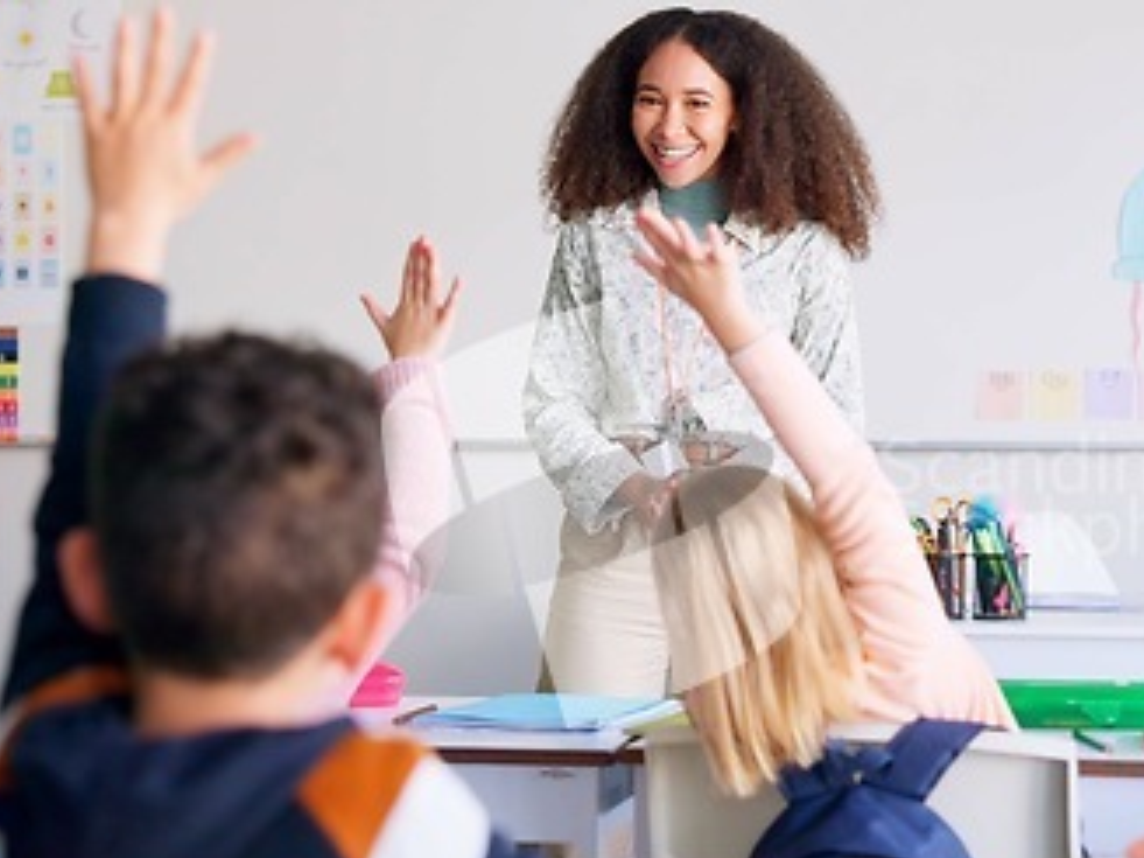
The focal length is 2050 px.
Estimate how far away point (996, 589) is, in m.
4.41
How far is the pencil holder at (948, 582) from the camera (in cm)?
441.0
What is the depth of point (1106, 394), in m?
4.66
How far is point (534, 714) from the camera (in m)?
2.90
